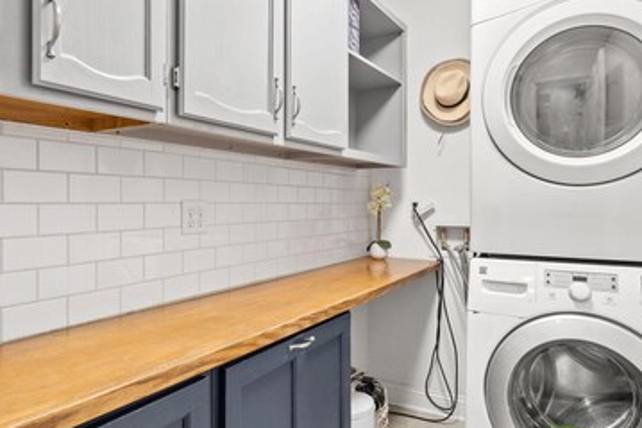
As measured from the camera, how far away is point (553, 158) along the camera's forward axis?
5.45ft

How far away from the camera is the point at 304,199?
2.35m

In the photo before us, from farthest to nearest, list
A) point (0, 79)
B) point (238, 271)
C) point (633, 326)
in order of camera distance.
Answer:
point (238, 271) > point (633, 326) > point (0, 79)

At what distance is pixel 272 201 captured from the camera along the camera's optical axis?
2119mm

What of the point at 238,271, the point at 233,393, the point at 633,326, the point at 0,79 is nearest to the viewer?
the point at 0,79

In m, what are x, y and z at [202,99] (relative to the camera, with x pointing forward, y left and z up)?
(1.27, 0.33, 0.33)

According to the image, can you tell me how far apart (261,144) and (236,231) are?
456 mm

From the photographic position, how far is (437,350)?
111 inches

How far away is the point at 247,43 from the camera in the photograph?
1458 mm

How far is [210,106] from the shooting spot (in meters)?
1.30

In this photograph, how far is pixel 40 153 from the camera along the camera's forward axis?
3.94 feet

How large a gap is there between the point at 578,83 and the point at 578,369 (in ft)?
3.41

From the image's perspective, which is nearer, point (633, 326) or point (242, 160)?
point (633, 326)

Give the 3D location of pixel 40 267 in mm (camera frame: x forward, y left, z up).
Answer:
(1202, 740, -138)

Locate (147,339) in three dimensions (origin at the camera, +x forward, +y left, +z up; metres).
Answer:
(1.16, 0.44, -0.31)

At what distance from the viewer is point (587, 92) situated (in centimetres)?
169

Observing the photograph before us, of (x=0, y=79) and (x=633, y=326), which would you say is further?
(x=633, y=326)

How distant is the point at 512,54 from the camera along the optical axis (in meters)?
1.72

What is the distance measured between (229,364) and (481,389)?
1041 mm

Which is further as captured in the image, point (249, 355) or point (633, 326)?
point (633, 326)

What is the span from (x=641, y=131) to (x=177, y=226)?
5.34 feet

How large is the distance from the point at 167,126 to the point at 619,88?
155cm

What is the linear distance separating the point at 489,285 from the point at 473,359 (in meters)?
0.28
